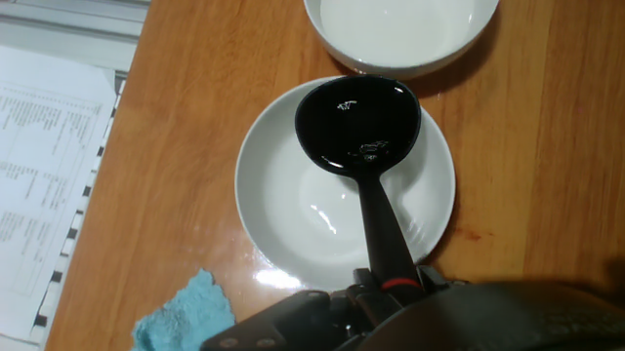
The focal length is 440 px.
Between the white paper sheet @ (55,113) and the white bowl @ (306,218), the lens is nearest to the white bowl.
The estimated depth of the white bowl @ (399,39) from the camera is 458 mm.
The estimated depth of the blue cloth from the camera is 429 mm.
